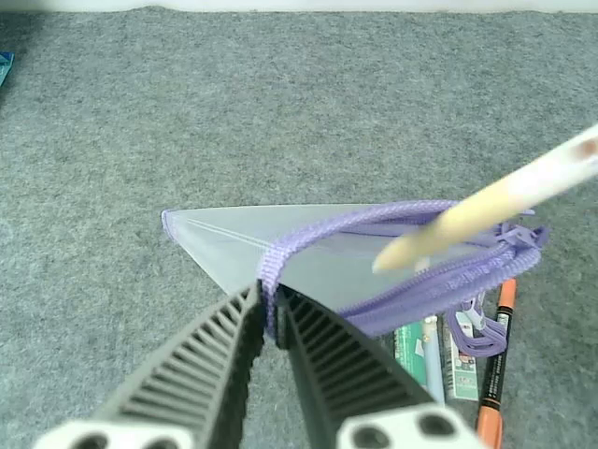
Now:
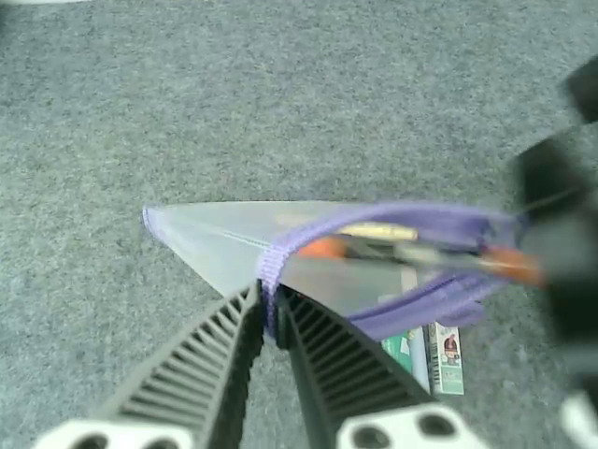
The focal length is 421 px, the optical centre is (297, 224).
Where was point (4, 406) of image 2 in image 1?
[12, 387]
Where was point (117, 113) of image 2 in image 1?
[144, 113]
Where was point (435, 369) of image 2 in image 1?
[449, 373]
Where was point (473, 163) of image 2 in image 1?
[489, 175]
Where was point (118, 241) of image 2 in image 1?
[137, 232]
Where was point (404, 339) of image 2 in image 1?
[418, 341]
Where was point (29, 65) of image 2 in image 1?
[63, 66]
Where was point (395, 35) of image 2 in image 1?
[414, 54]
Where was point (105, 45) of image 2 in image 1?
[136, 51]
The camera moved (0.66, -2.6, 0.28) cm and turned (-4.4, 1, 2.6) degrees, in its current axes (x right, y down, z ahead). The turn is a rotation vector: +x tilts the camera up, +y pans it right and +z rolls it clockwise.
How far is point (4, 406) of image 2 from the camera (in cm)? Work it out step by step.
Same point in image 1: (12, 387)
Lens distortion: small
Corrected for the turn = (12, 387) rotated by (4.4, -1, -2.6) degrees = (16, 365)
Parallax in y = 365 - 406 = -41 px
Pixels from centre = 365 - 224 = 141 px
Depth = (focal length × move down - pixels from centre × move ahead) / parallax = (421 × (-2.6) - 141 × 0.28) / (-41) = (-1094.6 - 39.48) / (-41) = -1134.08 / (-41) = 27.7 cm
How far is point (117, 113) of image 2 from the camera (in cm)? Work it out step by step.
Same point in image 1: (144, 113)
Lens distortion: small
Corrected for the turn = (144, 113) rotated by (4.4, -1, -2.6) degrees = (126, 84)
Parallax in y = 84 - 113 = -29 px
Pixels from centre = 84 - 224 = -140 px
Depth = (focal length × move down - pixels from centre × move ahead) / parallax = (421 × (-2.6) - (-140) × 0.28) / (-29) = (-1094.6 - (-39.2)) / (-29) = -1055.4 / (-29) = 36.4 cm
